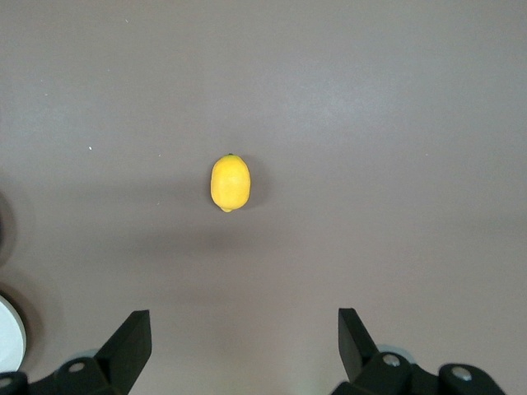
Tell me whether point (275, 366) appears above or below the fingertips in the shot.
below
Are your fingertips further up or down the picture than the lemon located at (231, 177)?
down
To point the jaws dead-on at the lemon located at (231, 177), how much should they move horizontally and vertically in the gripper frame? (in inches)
1.4 inches left, then 2.2 inches up
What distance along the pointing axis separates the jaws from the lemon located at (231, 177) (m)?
0.316 meters
